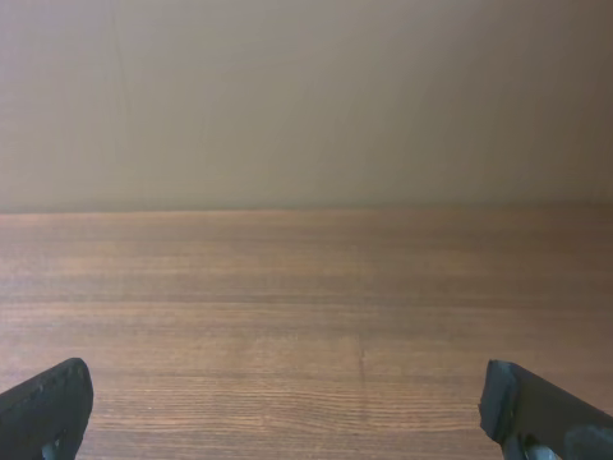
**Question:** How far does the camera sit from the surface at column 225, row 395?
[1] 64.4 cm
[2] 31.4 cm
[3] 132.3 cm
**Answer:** 2

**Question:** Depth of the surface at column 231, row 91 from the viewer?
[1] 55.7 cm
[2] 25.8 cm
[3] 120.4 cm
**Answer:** 1

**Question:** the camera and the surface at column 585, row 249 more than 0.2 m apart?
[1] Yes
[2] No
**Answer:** 1

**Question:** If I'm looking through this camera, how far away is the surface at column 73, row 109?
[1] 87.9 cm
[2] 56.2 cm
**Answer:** 2

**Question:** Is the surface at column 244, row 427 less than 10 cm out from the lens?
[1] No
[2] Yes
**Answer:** 1

